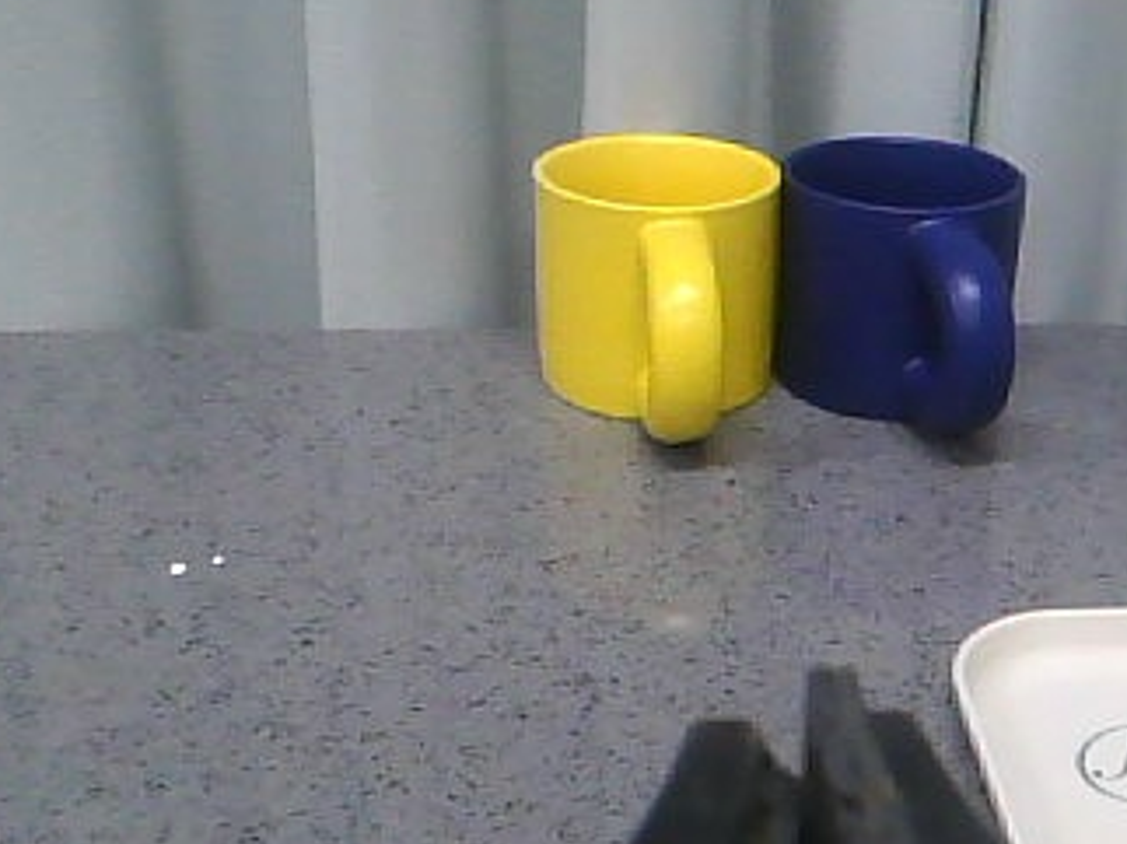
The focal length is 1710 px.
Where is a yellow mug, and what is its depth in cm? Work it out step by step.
Pixel: (656, 222)
Edge pixels: (537, 287), (771, 287)
Size in the image = 771 − 537 = 234 px
True size ≈ 8.4 cm
Depth = focal length × true size ÷ size in the image = 1710 × 8.4 ÷ 234 = 61.4 cm
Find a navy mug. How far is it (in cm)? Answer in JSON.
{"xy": [897, 274], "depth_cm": 58.7}
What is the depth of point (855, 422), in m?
0.618
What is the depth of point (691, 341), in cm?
55.2
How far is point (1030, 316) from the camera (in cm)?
70.7
